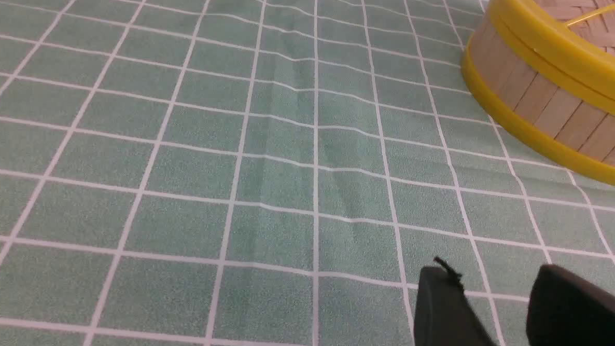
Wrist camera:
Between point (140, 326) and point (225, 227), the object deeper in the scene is point (225, 227).
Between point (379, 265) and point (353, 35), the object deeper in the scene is point (353, 35).
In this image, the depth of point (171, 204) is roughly 9.4 in.
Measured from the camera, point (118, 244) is 8.5 in away.
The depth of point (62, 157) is 9.6 in.
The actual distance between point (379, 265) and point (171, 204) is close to 4.4 in.
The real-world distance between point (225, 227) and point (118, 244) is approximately 2.0 in.
